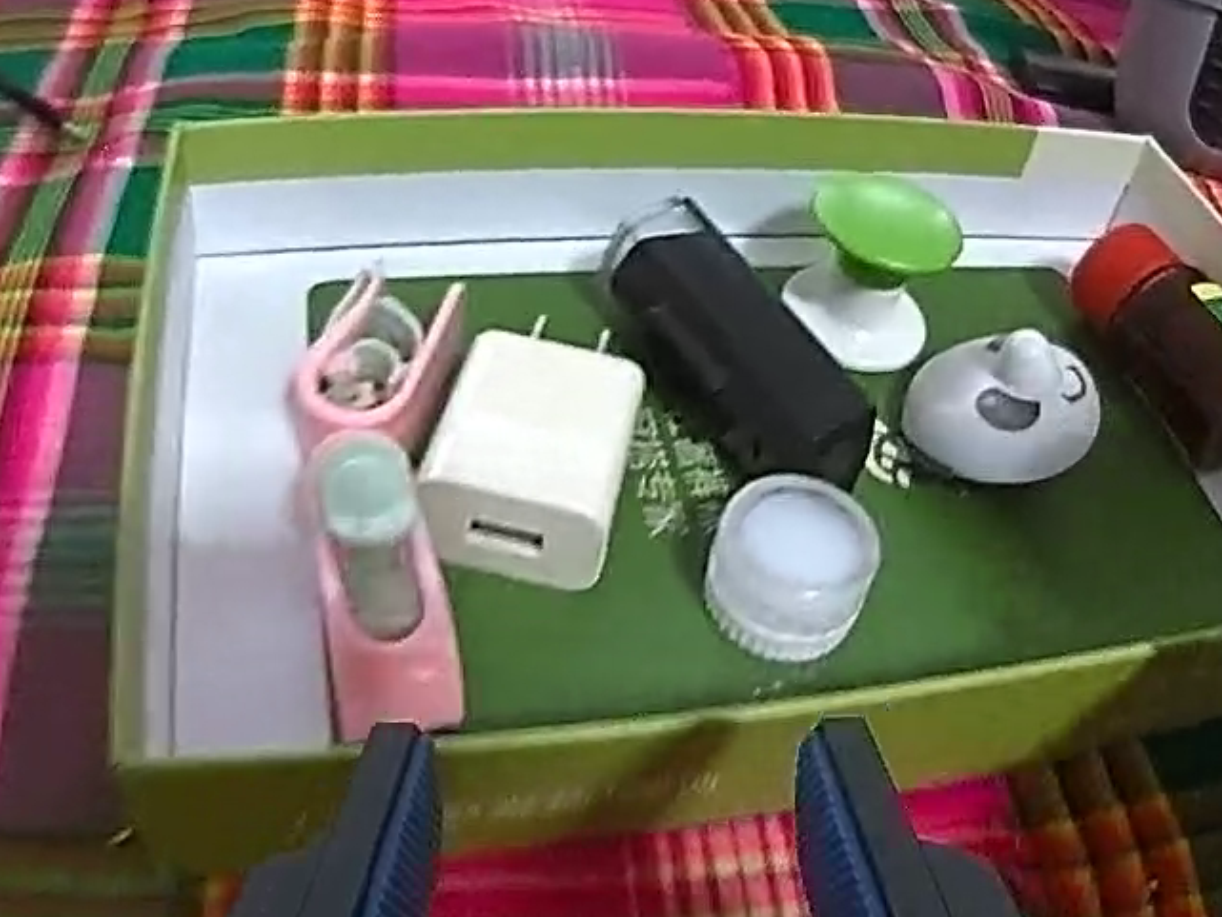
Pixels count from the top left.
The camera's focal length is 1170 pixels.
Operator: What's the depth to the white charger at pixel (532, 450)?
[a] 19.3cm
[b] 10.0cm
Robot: [a] 19.3cm
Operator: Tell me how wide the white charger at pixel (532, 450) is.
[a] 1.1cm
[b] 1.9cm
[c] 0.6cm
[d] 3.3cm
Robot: [d] 3.3cm
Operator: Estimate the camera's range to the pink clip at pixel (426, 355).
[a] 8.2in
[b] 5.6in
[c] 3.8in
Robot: [a] 8.2in
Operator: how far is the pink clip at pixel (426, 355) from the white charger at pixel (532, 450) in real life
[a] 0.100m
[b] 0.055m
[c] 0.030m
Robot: [c] 0.030m
